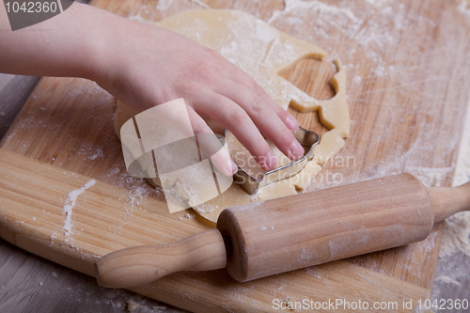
| front-most of the rolling pin handle at pixel (161, 260), the spot at (74, 163) | rolling pin handle at pixel (161, 260) |
| front-most of the rolled dough, the cookie cutter at pixel (281, 170) | cookie cutter |
| front-most of the spot at (70, 192), the spot at (301, 23) | spot at (70, 192) |
| the spot at (168, 106) z-depth (centimeters) | 40.6 |
| direct distance the cookie cutter at pixel (281, 170)–the rolling pin handle at pixel (161, 260) (centimeters) | 12.2 |
| Euclidean the rolled dough at pixel (265, 70)–the spot at (168, 106) (centimeters) | 11.6 |
| distance from the spot at (70, 192) to the spot at (301, 23) (centimeters) | 27.0 |
